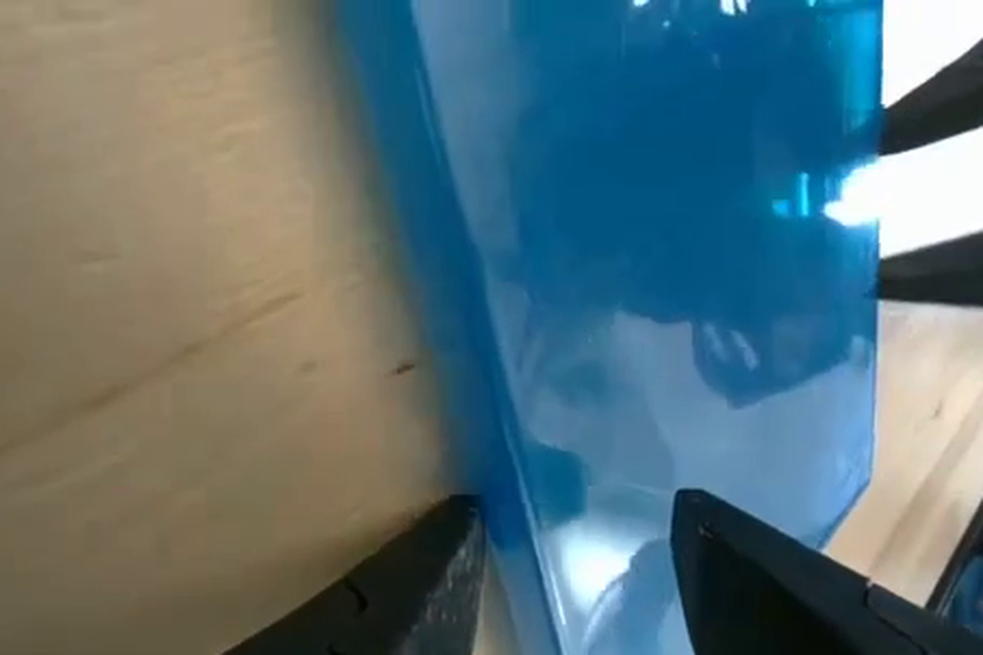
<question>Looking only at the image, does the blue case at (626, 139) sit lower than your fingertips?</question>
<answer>no</answer>
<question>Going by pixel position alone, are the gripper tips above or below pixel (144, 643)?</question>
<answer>above</answer>
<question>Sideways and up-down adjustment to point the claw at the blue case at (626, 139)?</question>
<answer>1.2 centimeters right, then 5.6 centimeters up</answer>
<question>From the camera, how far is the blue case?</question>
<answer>11.2 centimeters</answer>
